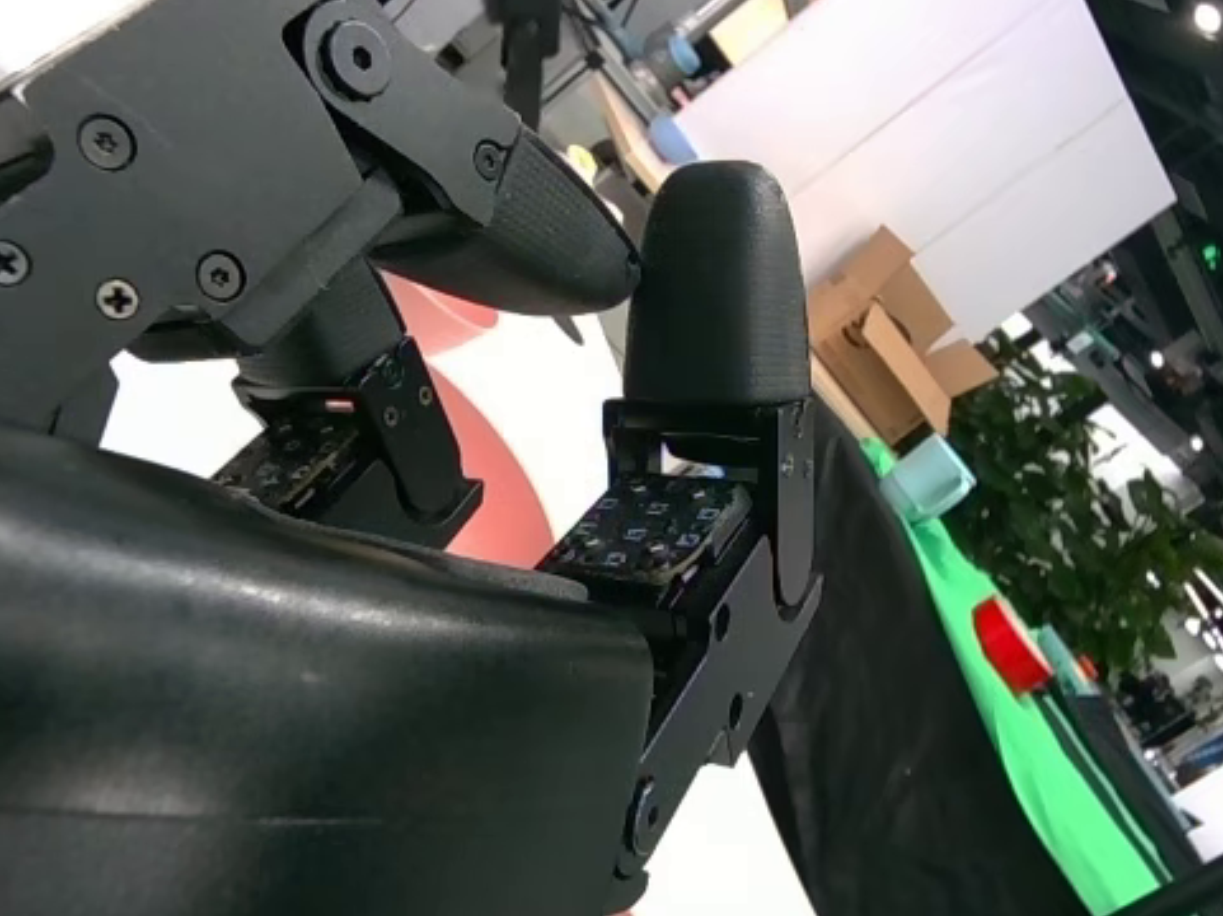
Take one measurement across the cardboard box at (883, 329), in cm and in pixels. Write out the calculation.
Real size ≈ 43.2 cm
Endpoints: (837, 272), (949, 411)
Size in the image = √((949 − 837)² + (411 − 272)²) = 179 px
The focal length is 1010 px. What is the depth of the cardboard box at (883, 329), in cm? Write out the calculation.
Distance from the camera = focal length × real size ÷ size in the image = 1010 × 43.2 ÷ 179 = 243.8 cm
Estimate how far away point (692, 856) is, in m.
0.45
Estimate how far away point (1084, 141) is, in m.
2.53
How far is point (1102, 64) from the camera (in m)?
2.44
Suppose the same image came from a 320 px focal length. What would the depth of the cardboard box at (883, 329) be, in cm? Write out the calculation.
Distance from the camera = focal length × real size ÷ size in the image = 320 × 43.2 ÷ 179 = 77.2 cm
